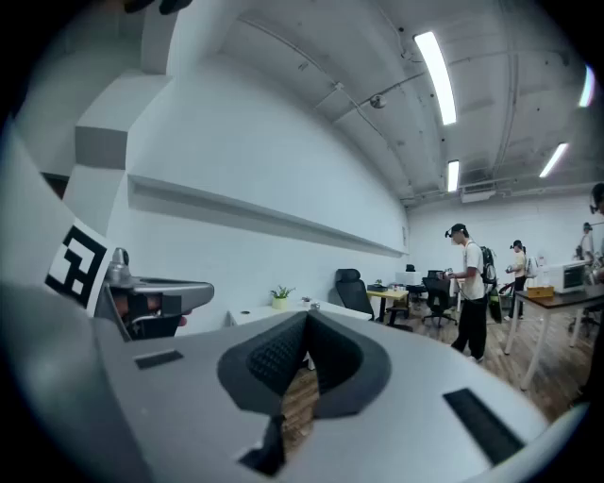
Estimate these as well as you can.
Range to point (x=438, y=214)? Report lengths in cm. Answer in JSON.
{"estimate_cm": 333.6}
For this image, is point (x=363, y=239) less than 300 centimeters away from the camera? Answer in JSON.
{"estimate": true}
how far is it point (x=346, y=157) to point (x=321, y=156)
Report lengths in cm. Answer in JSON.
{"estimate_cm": 60.8}
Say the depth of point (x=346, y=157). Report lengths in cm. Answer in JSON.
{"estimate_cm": 180.6}
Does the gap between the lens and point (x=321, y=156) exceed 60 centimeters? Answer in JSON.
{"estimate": true}
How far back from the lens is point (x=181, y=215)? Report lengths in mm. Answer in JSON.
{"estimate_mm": 717}
